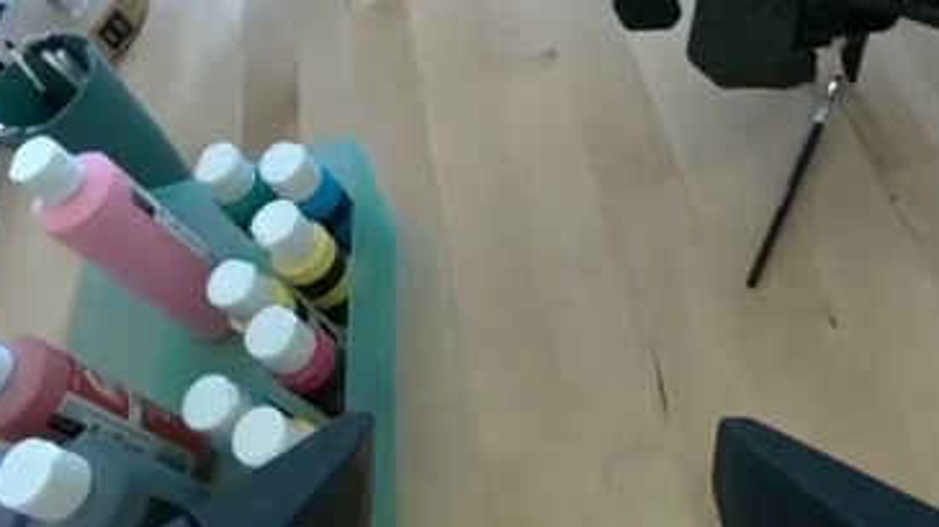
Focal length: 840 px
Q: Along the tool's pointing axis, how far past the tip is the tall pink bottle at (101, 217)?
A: 31.4 centimeters
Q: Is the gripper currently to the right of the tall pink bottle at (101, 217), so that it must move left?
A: yes
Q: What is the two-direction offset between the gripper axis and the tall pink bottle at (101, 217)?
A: left 19.6 centimeters / down 4.6 centimeters
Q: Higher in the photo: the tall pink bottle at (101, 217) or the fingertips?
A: the tall pink bottle at (101, 217)
